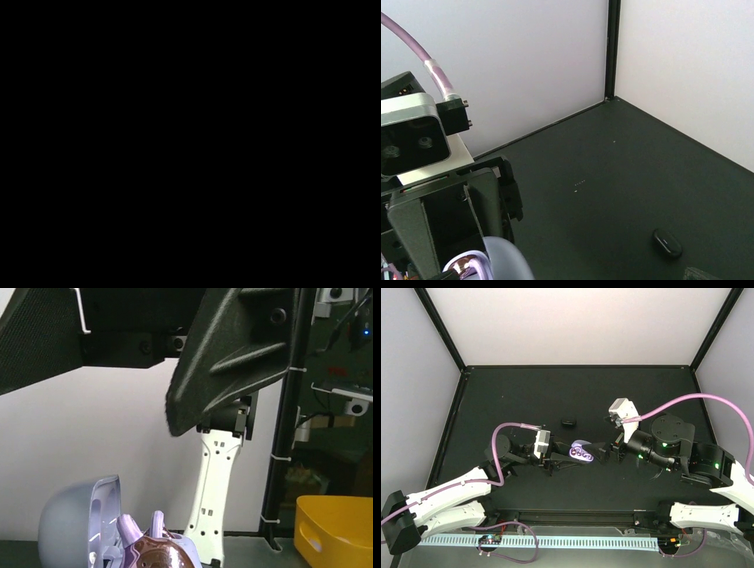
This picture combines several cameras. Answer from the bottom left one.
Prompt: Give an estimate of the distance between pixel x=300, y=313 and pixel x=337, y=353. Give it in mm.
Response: 129 mm

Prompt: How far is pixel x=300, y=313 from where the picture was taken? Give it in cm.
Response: 68.0 cm

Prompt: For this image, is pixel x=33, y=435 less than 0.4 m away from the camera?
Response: Nope

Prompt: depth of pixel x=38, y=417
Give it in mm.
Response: 648 mm

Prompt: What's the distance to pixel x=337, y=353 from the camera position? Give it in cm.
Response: 72.5 cm

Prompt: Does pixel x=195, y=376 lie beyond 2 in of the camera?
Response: Yep

